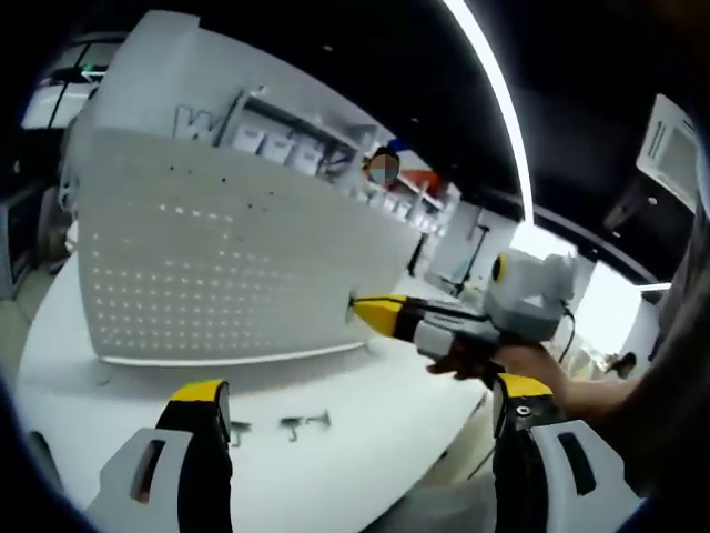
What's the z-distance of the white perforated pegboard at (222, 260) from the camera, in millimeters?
313 mm
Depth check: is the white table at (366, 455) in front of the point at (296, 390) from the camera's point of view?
yes
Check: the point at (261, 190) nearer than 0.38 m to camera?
yes
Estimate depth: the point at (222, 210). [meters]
0.282 m
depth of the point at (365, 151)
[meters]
2.610 m
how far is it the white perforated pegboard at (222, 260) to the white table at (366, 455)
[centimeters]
40.1 cm
